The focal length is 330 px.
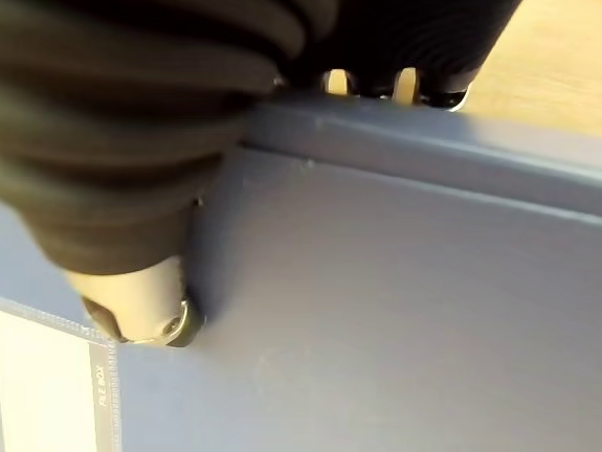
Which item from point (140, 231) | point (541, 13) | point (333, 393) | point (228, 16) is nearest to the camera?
point (228, 16)

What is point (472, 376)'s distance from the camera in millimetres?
98

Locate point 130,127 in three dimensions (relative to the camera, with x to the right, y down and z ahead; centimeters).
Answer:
(-3.5, -2.0, 6.8)

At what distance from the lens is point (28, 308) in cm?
14.0

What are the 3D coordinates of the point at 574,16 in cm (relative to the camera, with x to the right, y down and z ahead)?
(11.4, -8.7, 14.2)

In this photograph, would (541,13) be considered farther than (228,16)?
Yes

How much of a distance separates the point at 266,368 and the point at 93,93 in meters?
0.098

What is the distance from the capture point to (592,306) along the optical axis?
3.64 inches

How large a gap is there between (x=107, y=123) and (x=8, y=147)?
2.4 centimetres

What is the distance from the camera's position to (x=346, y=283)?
3.90 inches

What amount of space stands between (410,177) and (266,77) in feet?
0.154

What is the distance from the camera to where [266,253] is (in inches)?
4.04

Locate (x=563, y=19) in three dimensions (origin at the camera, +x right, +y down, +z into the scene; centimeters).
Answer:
(11.0, -8.6, 14.3)

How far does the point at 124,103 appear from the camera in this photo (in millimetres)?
66

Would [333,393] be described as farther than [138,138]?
Yes

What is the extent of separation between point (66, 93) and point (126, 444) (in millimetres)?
160

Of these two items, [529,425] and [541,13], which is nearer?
[529,425]

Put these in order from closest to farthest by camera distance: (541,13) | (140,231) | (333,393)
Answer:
(140,231) < (333,393) < (541,13)

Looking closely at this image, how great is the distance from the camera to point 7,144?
70mm

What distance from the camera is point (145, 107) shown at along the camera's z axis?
0.220 feet

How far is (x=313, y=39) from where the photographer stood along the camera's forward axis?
76 mm

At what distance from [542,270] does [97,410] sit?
0.623 ft

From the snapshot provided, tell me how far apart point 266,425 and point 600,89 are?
0.194 metres
